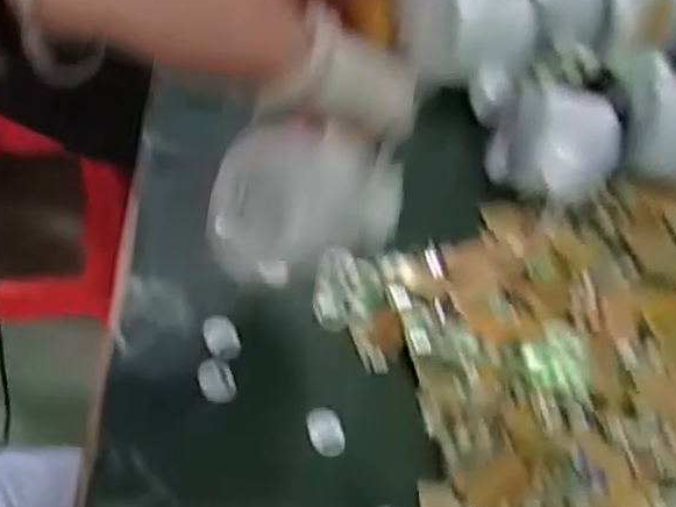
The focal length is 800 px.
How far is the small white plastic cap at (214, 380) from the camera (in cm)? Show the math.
Opposite edges: (216, 359), (216, 403)
Physical size ≈ 2.2 cm
Size in the image = 403 - 359 = 44 px
Depth = focal length × physical size / size in the image = 800 × 2.2 / 44 = 40.0 cm
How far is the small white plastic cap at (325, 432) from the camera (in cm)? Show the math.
Opposite edges: (325, 408), (325, 457)
Physical size ≈ 2.4 cm
Size in the image = 457 - 408 = 49 px
Depth = focal length × physical size / size in the image = 800 × 2.4 / 49 = 39.2 cm
